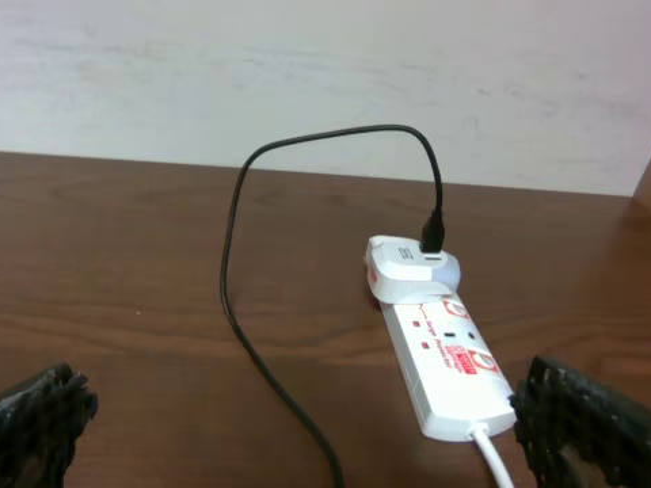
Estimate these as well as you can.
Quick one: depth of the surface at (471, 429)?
274 millimeters
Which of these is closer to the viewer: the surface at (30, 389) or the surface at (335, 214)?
the surface at (30, 389)
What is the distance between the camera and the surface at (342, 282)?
409 millimeters
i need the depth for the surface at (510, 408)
279 millimeters
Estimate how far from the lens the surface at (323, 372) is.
315 millimeters
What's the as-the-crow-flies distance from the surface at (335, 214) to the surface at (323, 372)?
238 millimeters
